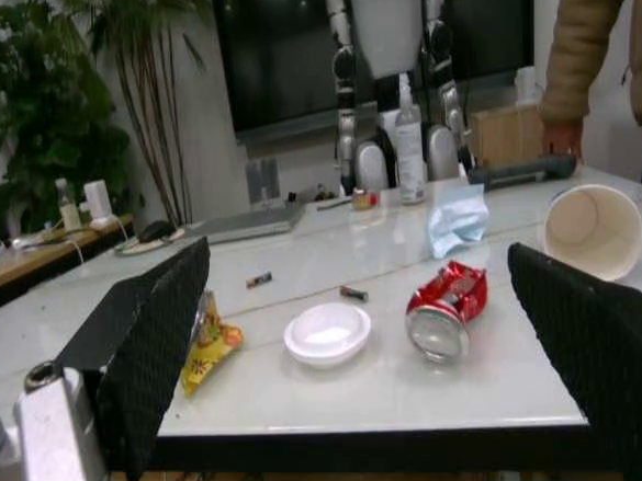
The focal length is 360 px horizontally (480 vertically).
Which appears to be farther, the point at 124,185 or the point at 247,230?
the point at 124,185

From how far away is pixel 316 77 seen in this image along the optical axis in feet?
7.793

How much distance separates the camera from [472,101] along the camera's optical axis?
2.317m

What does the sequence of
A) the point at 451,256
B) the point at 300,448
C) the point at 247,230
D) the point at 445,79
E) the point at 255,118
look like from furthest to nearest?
the point at 255,118 → the point at 445,79 → the point at 247,230 → the point at 451,256 → the point at 300,448

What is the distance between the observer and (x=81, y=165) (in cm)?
247.4

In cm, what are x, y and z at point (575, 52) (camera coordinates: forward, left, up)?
(78.5, -56.7, 31.5)

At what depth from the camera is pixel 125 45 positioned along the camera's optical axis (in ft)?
7.788

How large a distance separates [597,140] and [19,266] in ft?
8.004

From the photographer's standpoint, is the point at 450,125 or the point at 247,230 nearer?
the point at 247,230

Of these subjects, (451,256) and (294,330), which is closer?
(294,330)

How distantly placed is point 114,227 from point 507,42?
7.641ft

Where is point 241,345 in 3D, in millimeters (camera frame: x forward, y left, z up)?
(429, 96, -96)

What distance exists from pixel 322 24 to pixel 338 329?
2.174 meters

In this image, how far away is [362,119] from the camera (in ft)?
8.103

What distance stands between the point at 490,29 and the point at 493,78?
0.710 feet

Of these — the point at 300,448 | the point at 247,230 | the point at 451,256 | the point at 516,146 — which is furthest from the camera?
the point at 516,146

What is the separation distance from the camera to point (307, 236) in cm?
77.0

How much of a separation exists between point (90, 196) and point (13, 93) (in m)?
1.238

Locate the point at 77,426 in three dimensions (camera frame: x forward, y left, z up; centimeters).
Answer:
(6.2, 4.3, -2.5)

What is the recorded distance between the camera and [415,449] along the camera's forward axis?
10.91 inches

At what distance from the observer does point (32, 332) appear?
1.975 ft

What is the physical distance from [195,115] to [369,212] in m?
2.261

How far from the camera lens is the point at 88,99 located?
7.598 feet
